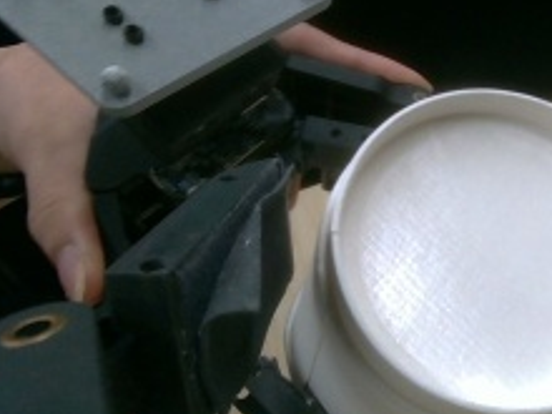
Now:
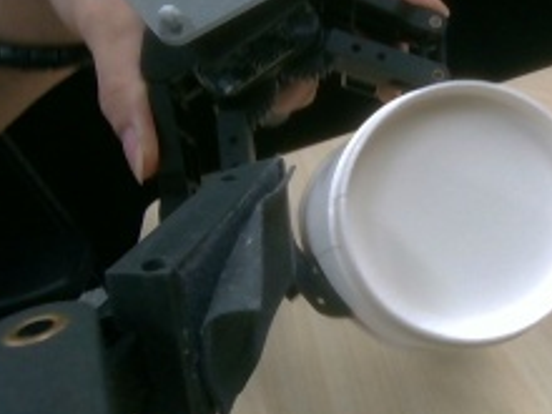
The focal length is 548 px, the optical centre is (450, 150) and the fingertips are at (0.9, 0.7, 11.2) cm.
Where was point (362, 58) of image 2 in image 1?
[344, 143]
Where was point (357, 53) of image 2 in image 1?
[338, 138]
